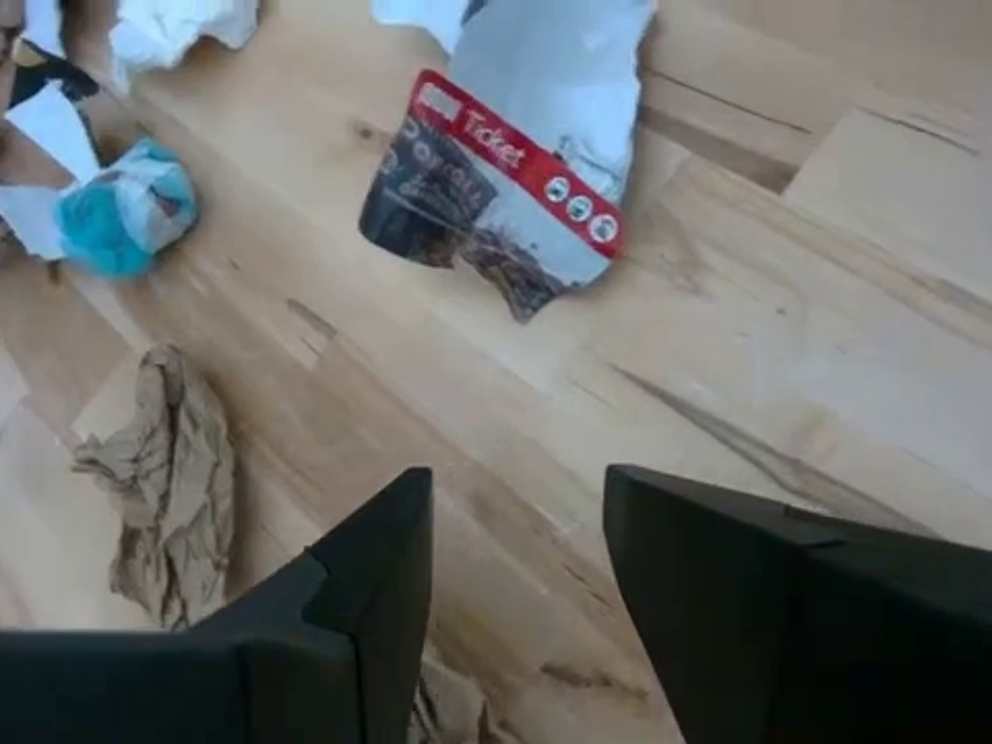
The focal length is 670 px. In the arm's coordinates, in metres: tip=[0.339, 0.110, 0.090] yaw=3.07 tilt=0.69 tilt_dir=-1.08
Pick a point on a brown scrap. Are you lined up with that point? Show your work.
Brown scrap: pixel (174, 486)
Where the gripper would land if lowered vertically: (625, 503)
Offset right in the image ≈ -0.154 m
Offset up in the image ≈ 0.006 m
Image right, in the arm's axes = (cos(yaw), sin(yaw)) = (cos(3.07), sin(3.07)) = (-0.997, 0.072)
Image up, in the arm's axes = (-sin(yaw), cos(yaw)) = (-0.072, -0.997)
Move = offset right × image right + offset up × image up = -0.154 × (-0.997, 0.072) + 0.006 × (-0.072, -0.997) = (0.153, -0.017) m
Goal = tip + move = (0.339, 0.110) + (0.153, -0.017) = (0.492, 0.093) m
Length of the move = √(0.153² + (-0.017)²) = 0.154 m
Lined up (within 0.02 m)? 0.154 ≥ 0.02, so no
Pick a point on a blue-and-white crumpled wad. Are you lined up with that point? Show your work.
Blue-and-white crumpled wad: pixel (125, 207)
Where the gripper would land if lowered vertically: (625, 503)
Offset right in the image ≈ -0.183 m
Offset up in the image ≈ 0.114 m
Image right, in the arm's axes = (cos(yaw), sin(yaw)) = (cos(3.07), sin(3.07)) = (-0.997, 0.072)
Image up, in the arm's axes = (-sin(yaw), cos(yaw)) = (-0.072, -0.997)
Move = offset right × image right + offset up × image up = -0.183 × (-0.997, 0.072) + 0.114 × (-0.072, -0.997) = (0.174, -0.127) m
Goal = tip + move = (0.339, 0.110) + (0.174, -0.127) = (0.513, -0.017) m
Length of the move = √(0.174² + (-0.127)²) = 0.215 m
Lined up (within 0.02 m)? 0.215 ≥ 0.02, so no
